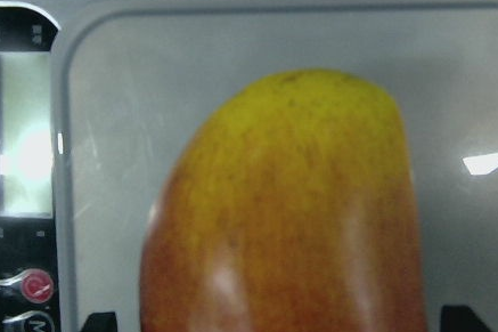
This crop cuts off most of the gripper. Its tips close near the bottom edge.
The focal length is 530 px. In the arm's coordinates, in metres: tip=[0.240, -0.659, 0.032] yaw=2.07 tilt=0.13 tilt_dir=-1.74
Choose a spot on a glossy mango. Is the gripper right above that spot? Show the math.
Glossy mango: at (283, 294)
Where the gripper would land: (278, 287)
Error right in the picture ≈ 0.004 m
Error up in the picture ≈ 0.028 m
Picture right, in the arm's axes = (cos(yaw), sin(yaw)) = (cos(2.07), sin(2.07)) = (-0.479, 0.878)
Picture up, in the arm's axes = (-sin(yaw), cos(yaw)) = (-0.878, -0.479)
Move = error right * picture right + error up * picture up = 0.004 * (-0.479, 0.878) + 0.028 * (-0.878, -0.479) = (-0.027, -0.010) m
Target = tip + move = (0.240, -0.659) + (-0.027, -0.010) = (0.213, -0.669) m
Length of the move = sqrt((-0.027)^2 + (-0.010)^2) = 0.029 m
Lined up (within 0.02 m)? 0.029 >= 0.02, so no
